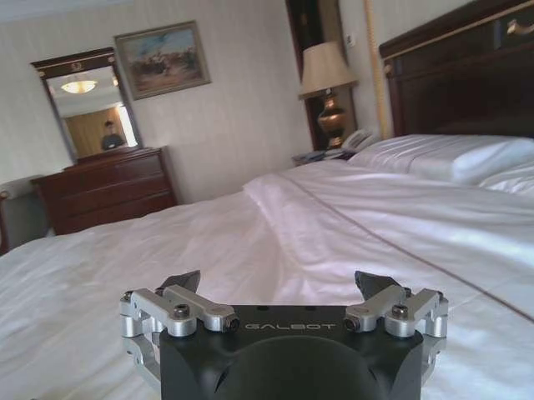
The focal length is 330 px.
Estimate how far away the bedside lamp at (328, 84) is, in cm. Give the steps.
Real span ≈ 59.4 cm
Endpoints: (323, 130), (333, 41)
Span in pixels = √((333 − 323)² + (130 − 41)²) = 90 px
Distance = focal length × real span / span in pixels = 330 × 59.4 / 90 = 217.8 cm
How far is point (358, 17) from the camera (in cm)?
209.6
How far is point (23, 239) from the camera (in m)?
2.827
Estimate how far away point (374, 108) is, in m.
2.197
